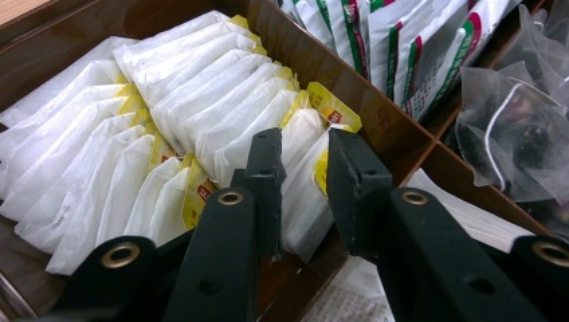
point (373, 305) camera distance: 0.097 m.
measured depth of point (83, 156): 0.103 m.
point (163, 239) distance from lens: 0.101 m.
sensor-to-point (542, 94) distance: 0.100 m.
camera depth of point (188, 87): 0.117 m.
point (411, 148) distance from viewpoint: 0.119 m.
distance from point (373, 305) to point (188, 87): 0.105 m.
